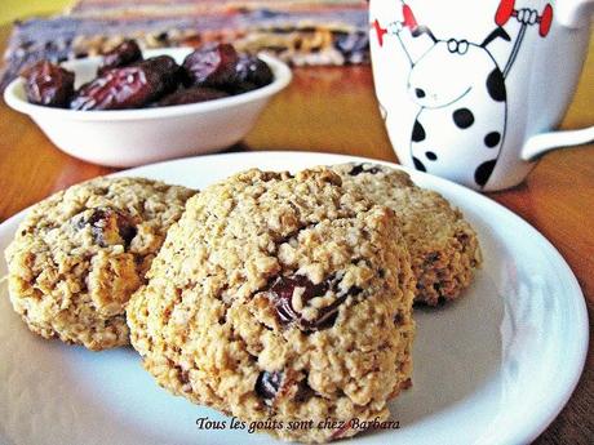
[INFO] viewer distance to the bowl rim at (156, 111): 16 inches
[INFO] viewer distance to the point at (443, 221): 13 inches
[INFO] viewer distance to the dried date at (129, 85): 17 inches
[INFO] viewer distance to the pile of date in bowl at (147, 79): 17 inches
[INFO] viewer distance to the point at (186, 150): 17 inches
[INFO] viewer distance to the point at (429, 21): 15 inches
